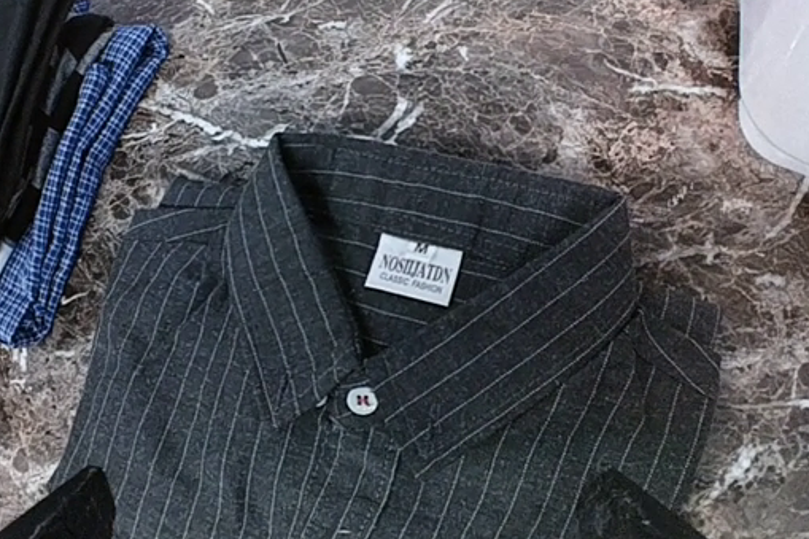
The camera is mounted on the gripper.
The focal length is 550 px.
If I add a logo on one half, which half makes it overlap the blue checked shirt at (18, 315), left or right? Left
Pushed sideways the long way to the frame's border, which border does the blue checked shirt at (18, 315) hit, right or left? Right
